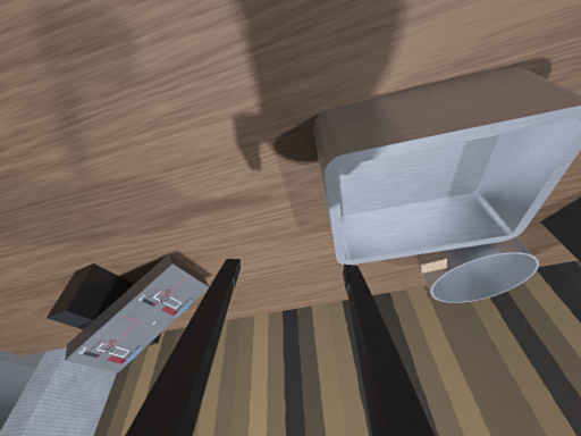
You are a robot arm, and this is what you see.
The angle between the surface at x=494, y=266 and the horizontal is 87°.
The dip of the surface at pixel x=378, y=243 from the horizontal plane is 90°.
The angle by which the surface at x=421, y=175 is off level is 0°.
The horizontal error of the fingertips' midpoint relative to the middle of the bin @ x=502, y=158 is 10.4 cm.
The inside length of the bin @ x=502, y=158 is 13.3 cm.
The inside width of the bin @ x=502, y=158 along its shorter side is 10.0 cm.
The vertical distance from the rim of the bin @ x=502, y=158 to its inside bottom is 5.3 cm.
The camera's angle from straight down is 46°.
